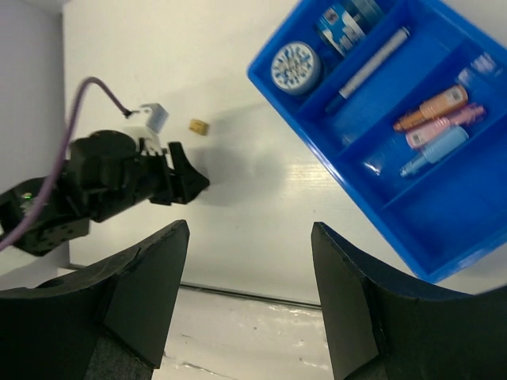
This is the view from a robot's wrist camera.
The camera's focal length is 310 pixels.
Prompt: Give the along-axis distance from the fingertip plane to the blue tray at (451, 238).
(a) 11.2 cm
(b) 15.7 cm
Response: a

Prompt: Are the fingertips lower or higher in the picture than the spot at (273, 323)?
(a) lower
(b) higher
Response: b

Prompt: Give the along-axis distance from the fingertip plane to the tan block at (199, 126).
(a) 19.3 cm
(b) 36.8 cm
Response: b

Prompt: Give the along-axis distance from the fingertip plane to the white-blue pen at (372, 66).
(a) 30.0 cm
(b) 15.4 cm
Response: a

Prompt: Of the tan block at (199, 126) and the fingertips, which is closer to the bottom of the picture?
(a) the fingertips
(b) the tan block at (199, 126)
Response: a

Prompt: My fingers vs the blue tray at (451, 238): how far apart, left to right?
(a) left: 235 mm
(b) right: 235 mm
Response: b

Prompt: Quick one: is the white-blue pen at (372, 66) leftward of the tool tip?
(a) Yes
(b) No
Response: b

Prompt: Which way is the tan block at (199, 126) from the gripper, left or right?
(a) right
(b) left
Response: b

